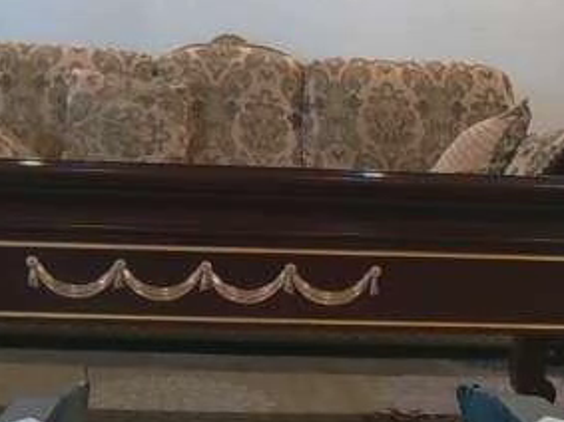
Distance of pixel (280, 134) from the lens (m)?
2.785 m.
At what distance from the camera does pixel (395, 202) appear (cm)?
100.6 cm.
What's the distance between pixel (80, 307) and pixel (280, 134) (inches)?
72.9 in.
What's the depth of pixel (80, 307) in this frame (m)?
0.993 m.
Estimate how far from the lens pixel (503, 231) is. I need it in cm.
103.3 cm.
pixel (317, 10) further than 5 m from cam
No.
